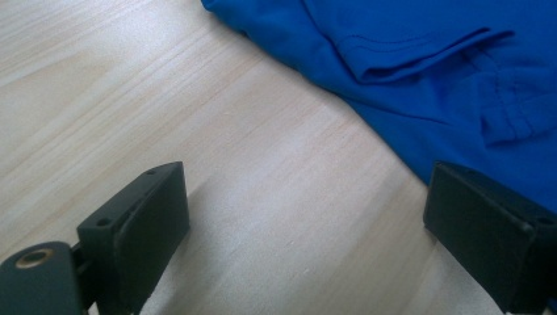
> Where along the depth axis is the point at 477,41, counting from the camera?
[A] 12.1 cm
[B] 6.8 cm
[A] 12.1 cm
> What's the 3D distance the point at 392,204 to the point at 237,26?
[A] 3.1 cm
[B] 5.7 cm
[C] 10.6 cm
[C] 10.6 cm
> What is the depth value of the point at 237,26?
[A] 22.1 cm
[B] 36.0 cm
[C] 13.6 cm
[C] 13.6 cm
